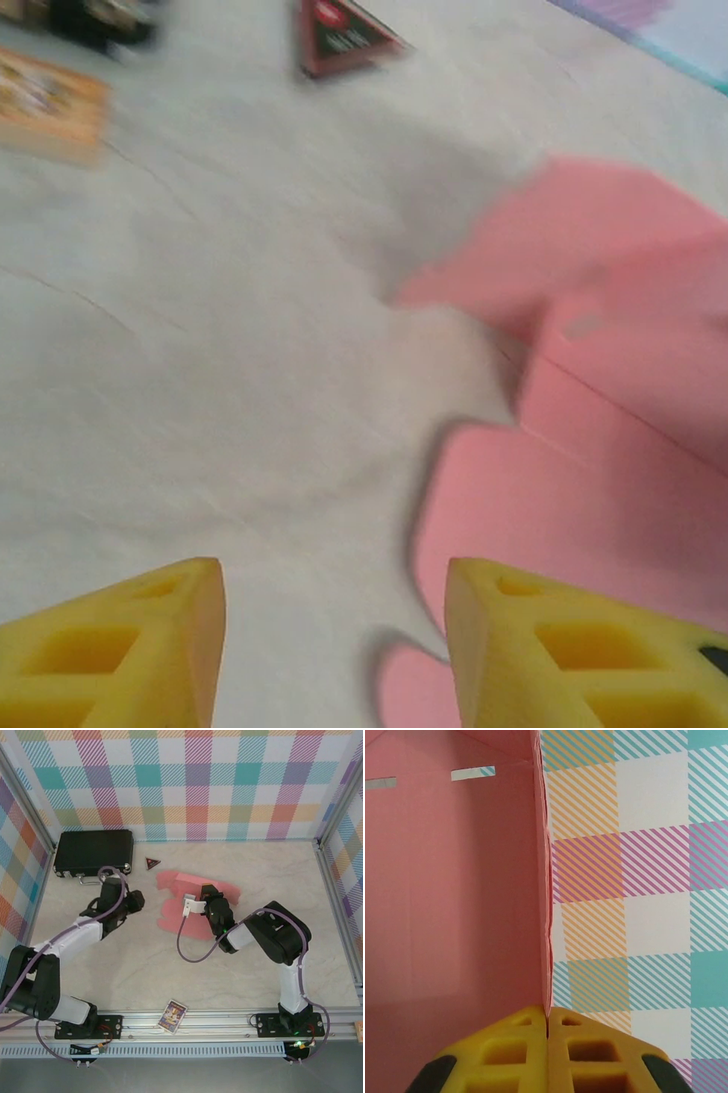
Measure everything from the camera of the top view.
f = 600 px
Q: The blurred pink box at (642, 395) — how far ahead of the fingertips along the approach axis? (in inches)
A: Around 6.8 inches
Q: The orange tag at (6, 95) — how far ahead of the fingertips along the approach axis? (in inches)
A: Around 6.2 inches
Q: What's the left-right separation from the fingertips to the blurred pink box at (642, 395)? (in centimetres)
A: Right: 14.5 centimetres
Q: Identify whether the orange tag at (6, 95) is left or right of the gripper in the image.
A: Left
